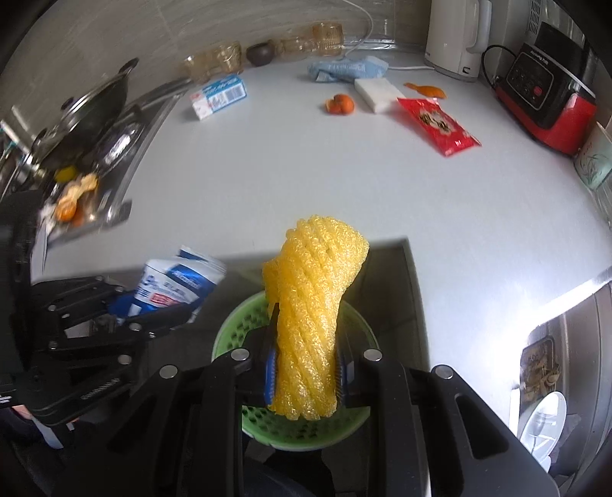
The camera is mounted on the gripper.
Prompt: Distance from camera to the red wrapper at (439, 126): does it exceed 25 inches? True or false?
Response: false

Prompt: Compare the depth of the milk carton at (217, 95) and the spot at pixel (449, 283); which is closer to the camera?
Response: spot at pixel (449, 283)

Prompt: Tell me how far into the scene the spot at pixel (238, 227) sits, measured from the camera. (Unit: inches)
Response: 9.7

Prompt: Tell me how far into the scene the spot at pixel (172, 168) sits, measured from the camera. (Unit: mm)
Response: 320

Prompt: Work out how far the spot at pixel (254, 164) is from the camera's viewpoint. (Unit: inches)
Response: 11.3

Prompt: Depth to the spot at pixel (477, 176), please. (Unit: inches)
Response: 9.2

